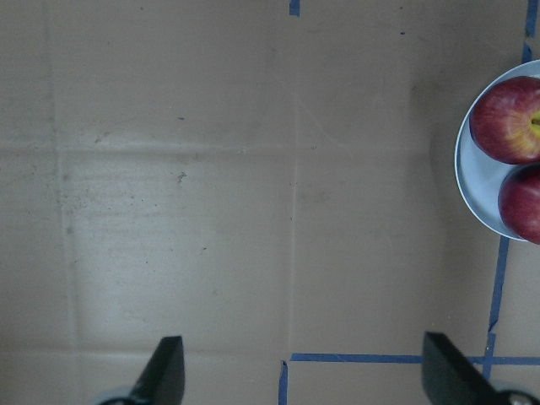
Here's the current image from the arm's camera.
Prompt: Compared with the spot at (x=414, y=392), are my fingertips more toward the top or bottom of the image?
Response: top

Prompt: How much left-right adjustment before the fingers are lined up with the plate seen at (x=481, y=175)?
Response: right: 20.6 cm

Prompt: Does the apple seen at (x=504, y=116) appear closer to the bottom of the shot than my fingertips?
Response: no

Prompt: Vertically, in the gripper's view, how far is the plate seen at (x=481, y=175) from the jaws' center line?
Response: up: 6.4 cm

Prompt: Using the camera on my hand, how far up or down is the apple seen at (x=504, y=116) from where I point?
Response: up: 11.7 cm

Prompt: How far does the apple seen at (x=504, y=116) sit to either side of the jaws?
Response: right: 19.0 cm

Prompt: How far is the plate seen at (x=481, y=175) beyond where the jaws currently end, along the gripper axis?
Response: 25.4 cm

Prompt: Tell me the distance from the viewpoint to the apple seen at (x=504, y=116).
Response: 33.8 cm

